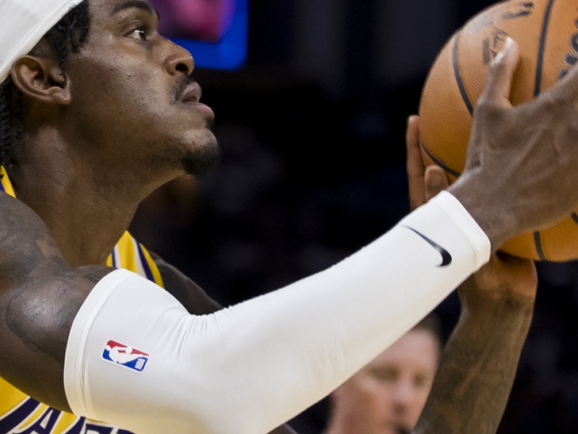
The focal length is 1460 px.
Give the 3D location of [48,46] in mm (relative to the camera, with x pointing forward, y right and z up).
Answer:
(2439, -400, 285)

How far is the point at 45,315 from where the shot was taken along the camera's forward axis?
203 centimetres

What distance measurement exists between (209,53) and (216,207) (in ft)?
6.31

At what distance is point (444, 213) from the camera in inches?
81.2

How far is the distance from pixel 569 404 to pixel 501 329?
12944mm

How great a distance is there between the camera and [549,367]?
1548 centimetres

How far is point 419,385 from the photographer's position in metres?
3.89

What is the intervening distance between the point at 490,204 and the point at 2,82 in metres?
0.89

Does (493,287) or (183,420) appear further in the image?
(493,287)

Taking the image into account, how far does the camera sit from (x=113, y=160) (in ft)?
8.06

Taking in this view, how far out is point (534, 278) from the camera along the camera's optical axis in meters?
2.40

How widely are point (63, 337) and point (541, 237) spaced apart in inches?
32.0

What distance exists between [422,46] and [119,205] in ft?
52.3

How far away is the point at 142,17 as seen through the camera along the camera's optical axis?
2520 mm

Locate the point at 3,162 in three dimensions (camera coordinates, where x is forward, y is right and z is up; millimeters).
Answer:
(2499, -484, 94)

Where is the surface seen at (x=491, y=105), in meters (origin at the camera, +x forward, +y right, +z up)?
(2.12, 0.30, 0.16)

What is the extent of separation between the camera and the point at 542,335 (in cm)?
1588

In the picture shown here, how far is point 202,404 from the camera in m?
1.92

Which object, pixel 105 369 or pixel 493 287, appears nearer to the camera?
pixel 105 369

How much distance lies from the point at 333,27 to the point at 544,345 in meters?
4.83
